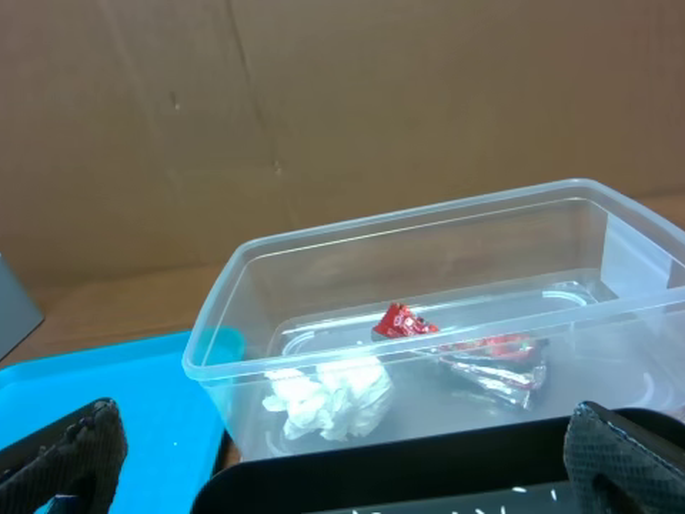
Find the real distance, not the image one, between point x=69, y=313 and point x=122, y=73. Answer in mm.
~323 millimetres
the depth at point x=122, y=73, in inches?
~22.0 inches
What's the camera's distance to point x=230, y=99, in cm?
~56.1 centimetres
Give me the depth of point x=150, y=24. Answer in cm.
~52.9 centimetres
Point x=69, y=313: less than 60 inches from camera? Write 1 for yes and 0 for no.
1
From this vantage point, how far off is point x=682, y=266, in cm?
~27.6 centimetres
